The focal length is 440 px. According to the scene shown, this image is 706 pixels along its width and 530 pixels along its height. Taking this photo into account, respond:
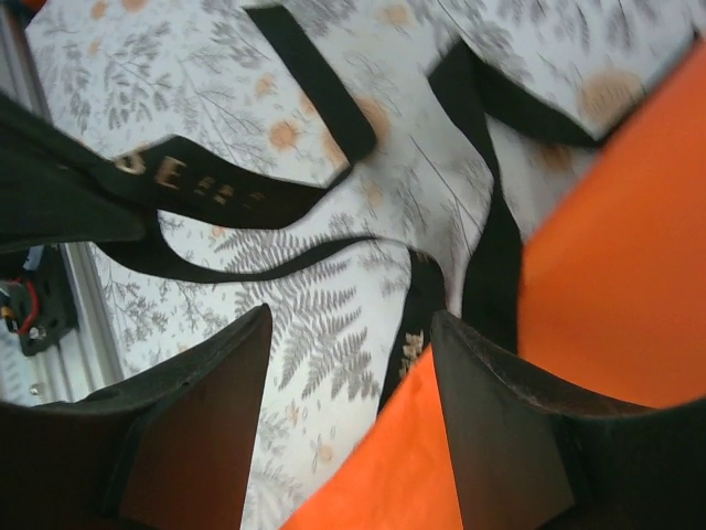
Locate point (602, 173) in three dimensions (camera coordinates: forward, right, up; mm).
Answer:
(162, 93, 34)

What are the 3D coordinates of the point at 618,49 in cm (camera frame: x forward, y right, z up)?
(21.7, 13.3, 10.8)

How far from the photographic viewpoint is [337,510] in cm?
20.4

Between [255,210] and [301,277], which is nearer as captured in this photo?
[255,210]

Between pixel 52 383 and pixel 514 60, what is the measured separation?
444mm

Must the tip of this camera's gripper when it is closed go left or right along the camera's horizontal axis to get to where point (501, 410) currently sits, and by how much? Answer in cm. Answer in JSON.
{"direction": "right", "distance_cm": 2.9}

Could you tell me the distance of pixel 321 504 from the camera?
20.6cm

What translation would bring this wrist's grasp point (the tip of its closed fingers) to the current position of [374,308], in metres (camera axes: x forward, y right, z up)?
(0.108, 0.013, -0.008)

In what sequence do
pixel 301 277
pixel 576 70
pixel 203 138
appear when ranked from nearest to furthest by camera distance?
pixel 576 70, pixel 301 277, pixel 203 138

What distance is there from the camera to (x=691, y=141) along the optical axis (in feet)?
0.464

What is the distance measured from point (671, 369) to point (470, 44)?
19.7 centimetres

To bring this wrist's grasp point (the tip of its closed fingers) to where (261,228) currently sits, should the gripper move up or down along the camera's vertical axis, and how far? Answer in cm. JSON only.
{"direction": "up", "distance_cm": 3.1}

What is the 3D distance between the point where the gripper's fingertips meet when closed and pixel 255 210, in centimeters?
4.9

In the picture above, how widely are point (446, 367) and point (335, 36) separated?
251 millimetres

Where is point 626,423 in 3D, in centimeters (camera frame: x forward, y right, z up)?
(4.3, 2.7, -1.6)

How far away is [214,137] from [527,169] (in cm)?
22.8

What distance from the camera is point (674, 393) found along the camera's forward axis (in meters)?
0.154

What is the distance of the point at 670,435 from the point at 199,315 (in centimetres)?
31.2

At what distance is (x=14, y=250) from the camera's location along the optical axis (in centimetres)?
13.6

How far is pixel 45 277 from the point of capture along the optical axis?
0.387 m

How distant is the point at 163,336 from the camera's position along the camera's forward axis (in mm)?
330

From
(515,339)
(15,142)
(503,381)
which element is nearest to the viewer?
(503,381)

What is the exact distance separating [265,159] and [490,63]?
15.8 centimetres

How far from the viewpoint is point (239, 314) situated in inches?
11.84

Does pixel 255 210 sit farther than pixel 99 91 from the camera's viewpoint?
No

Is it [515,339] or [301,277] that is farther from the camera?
[301,277]

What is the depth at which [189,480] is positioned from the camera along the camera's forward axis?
78 millimetres
